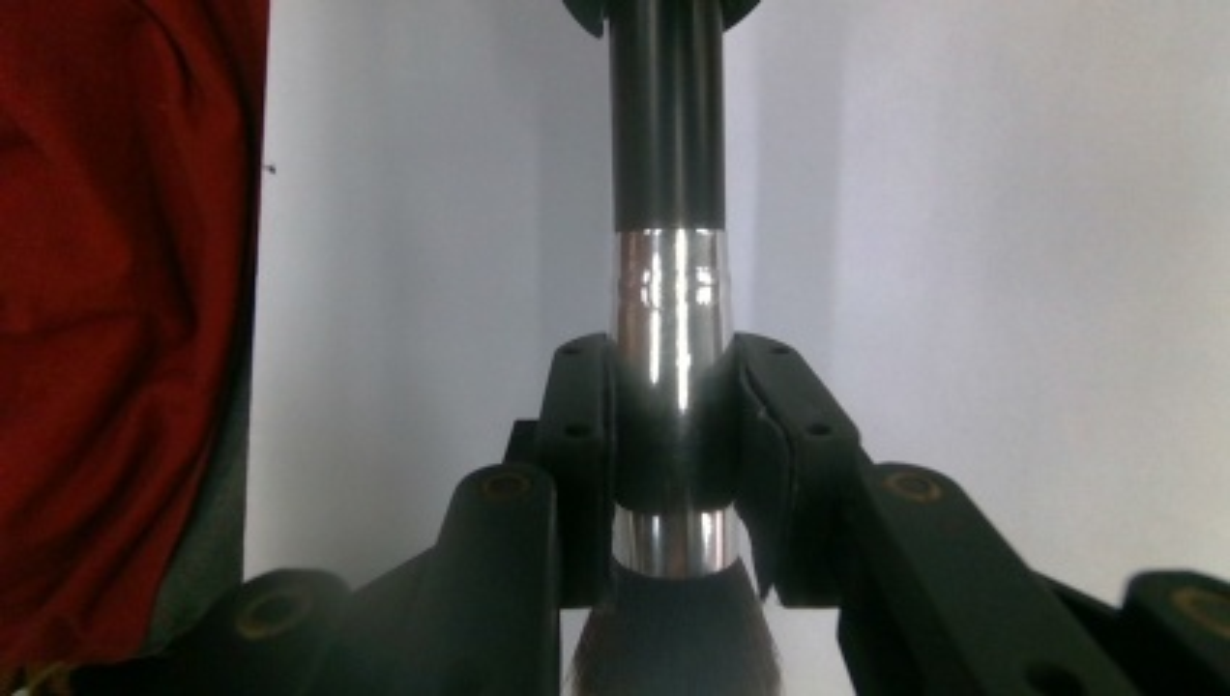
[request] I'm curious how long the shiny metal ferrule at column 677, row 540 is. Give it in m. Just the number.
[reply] 0.05
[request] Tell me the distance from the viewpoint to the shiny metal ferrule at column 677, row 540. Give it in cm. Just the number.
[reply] 9
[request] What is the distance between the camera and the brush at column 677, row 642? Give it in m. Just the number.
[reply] 0.08
